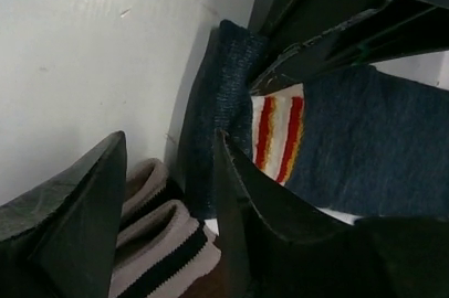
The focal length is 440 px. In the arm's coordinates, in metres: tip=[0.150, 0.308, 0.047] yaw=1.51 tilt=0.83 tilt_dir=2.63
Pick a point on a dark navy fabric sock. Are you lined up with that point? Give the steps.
Dark navy fabric sock: pixel (220, 99)
Going straight down, the gripper lands at: (133, 120)
Offset right in the image ≈ 0.037 m
Offset up in the image ≈ 0.008 m
Image right, in the arm's axes = (cos(yaw), sin(yaw)) = (cos(1.51), sin(1.51)) = (0.061, 0.998)
Image up, in the arm's axes = (-sin(yaw), cos(yaw)) = (-0.998, 0.061)
Move = offset right × image right + offset up × image up = 0.037 × (0.061, 0.998) + 0.008 × (-0.998, 0.061) = (-0.006, 0.037) m
New position = tip + move = (0.150, 0.308) + (-0.006, 0.037) = (0.144, 0.345) m
Distance to move = √((-0.006)² + 0.037²) = 0.037 m
Lined up (within 0.02 m)? 0.037 ≥ 0.02, so no
